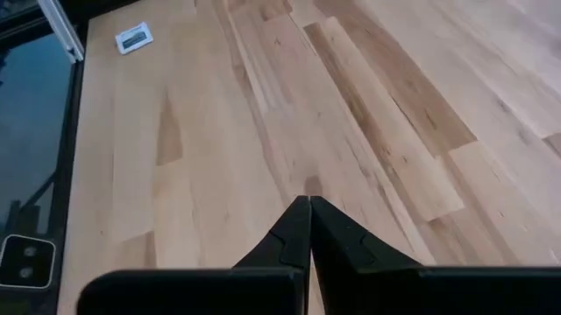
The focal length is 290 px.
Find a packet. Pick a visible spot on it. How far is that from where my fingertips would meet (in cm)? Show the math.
Where the fingertips would meet: pixel (312, 206), depth ≈ 10.9 cm
Packet: pixel (133, 38), depth ≈ 42.3 cm
Ahead = object depth - fingertip depth = 42.3 - 10.9 = 31.4 cm
Right of the fingertips ≈ -23.7 cm
Down from the fingertips ≈ -19.7 cm
Total distance = √(ahead² + right² + down²) = √(31.4² + (-23.7)² + (-19.7)²) = 44.0 cm
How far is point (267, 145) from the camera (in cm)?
28.8
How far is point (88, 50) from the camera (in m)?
0.434
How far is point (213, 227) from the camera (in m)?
0.256
